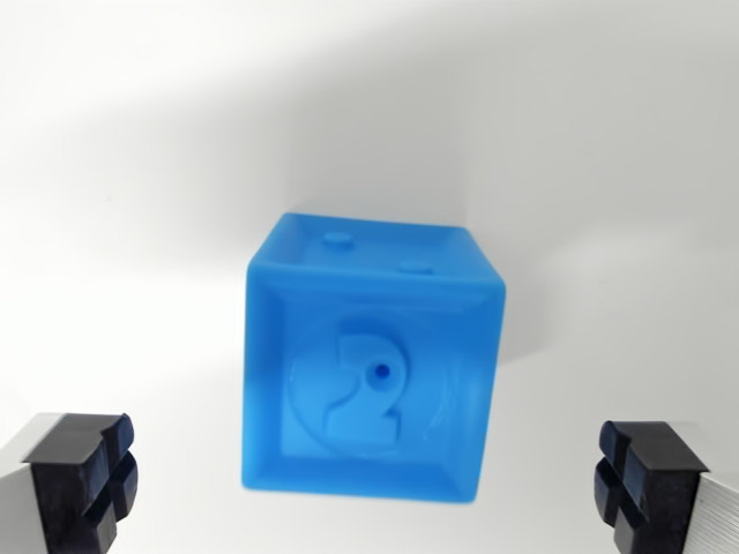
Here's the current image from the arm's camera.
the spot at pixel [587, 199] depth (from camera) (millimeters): 165
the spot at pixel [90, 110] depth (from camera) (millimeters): 159
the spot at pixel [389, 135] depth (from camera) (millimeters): 161
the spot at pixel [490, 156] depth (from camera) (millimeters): 162
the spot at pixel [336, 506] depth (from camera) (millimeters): 195
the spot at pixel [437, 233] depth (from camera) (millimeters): 160
